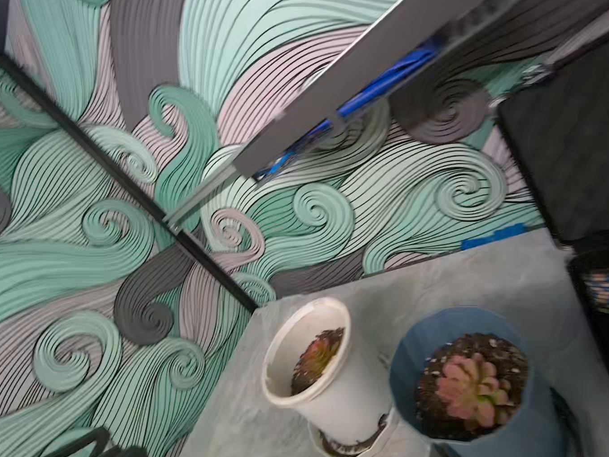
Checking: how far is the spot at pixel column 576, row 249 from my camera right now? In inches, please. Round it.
16
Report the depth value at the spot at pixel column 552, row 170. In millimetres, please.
438
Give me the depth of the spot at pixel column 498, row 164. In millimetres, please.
516
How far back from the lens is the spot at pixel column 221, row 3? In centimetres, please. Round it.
50
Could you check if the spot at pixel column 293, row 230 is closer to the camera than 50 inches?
yes
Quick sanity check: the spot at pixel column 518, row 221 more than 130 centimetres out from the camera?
no
